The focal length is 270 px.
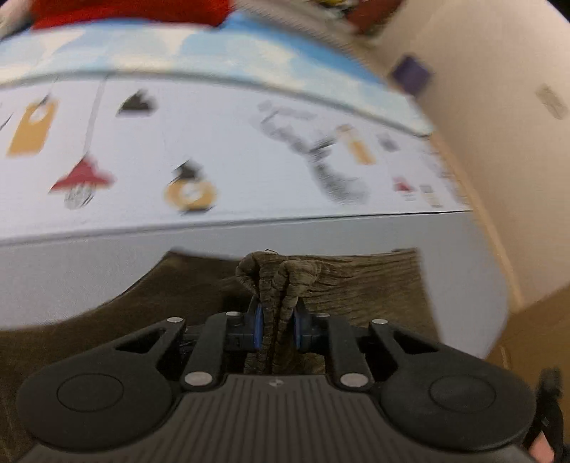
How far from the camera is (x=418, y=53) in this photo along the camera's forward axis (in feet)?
3.698

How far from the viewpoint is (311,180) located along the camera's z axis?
362 millimetres

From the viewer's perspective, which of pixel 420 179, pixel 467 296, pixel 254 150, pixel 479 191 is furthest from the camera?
pixel 479 191

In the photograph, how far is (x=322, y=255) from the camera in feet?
0.987

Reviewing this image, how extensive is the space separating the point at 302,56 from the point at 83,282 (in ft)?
2.587

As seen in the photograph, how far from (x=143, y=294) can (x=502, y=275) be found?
0.919 m

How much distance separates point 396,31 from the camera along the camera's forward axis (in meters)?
1.044

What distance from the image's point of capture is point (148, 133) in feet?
0.898

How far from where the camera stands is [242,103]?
389 mm

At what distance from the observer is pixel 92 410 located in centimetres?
3.9

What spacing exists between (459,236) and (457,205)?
5.88 inches

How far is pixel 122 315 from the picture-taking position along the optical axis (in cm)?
15.6

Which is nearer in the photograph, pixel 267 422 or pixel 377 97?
pixel 267 422

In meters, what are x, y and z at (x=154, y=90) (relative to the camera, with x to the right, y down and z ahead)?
(-0.182, -0.216, 0.316)

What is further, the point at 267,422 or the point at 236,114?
the point at 236,114

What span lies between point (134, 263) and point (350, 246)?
0.250 meters

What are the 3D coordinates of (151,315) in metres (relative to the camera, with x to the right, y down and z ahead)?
(-0.088, 0.055, 0.166)
